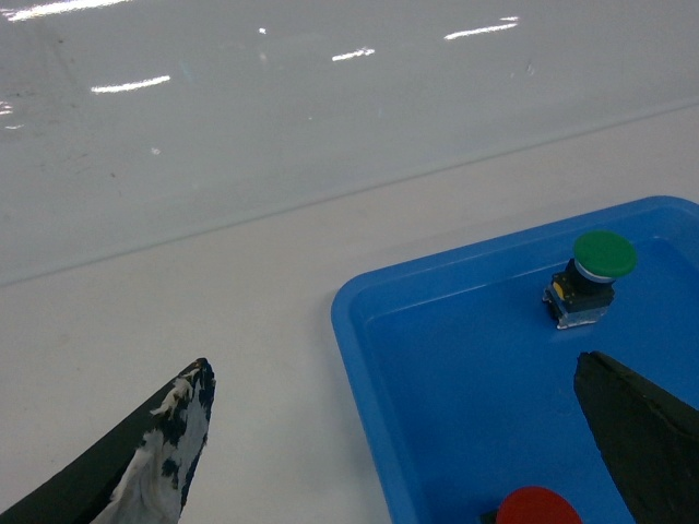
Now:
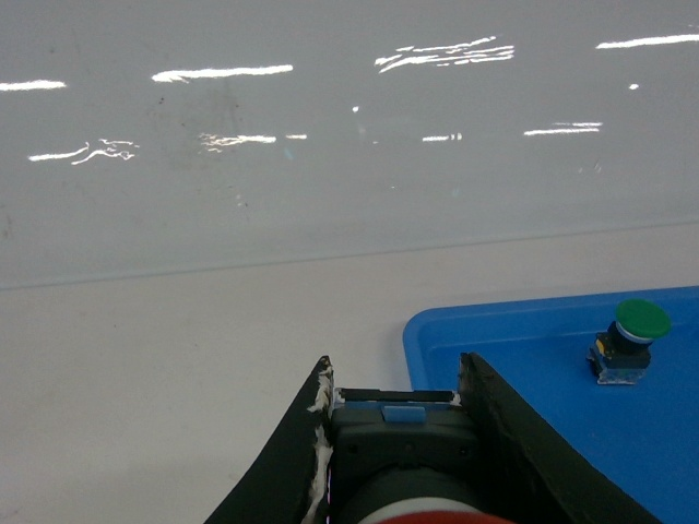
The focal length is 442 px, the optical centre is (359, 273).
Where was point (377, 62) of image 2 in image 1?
out of view
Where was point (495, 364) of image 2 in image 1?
[443, 325]
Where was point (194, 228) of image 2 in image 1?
[53, 215]
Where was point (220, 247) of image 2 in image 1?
[94, 233]
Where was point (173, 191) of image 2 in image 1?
[6, 172]
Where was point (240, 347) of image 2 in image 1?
[139, 358]
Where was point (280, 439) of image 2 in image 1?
on the gripper
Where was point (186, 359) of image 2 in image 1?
[70, 387]
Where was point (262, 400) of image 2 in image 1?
hidden
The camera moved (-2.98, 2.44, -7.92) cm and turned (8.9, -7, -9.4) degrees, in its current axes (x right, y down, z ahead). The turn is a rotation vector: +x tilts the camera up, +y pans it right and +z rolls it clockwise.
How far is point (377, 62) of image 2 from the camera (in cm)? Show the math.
Same point in image 1: out of view, so can't triangulate
Depth: about 47.3 cm
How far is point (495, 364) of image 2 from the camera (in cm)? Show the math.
Same point in image 1: (443, 325)
Lens distortion: small
Without the rotation = (443, 325) rotated by (-8.9, 7, 9.4) degrees = (488, 418)
Shift in y = 418 - 364 = 54 px
Pixels from centre = 418 - 273 = 145 px
Depth = (focal length * move down - pixels from centre * move ahead) / shift = (442 * 2.44 - 145 * (-7.92)) / 54 = (1078.48 - (-1148.4)) / 54 = 2226.88 / 54 = 41.2 cm
